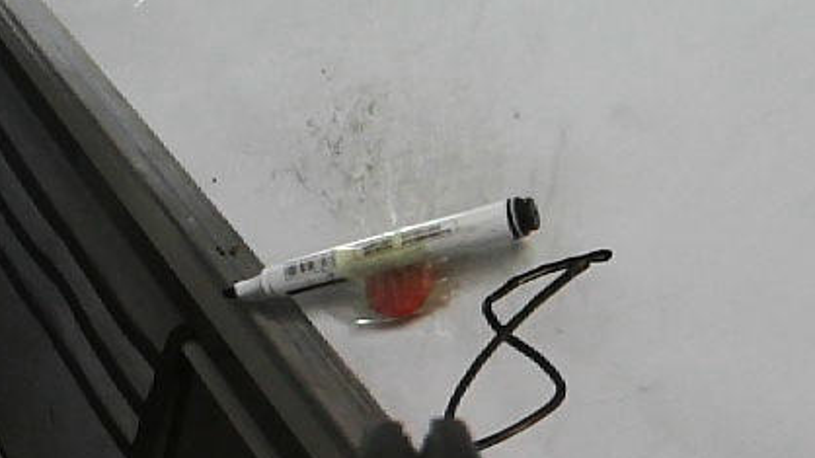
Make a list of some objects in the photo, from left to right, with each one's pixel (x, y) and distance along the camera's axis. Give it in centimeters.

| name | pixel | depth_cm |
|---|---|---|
| red candy | [392, 293] | 37.6 |
| white marker pen | [498, 223] | 37.0 |
| black wire | [570, 267] | 35.8 |

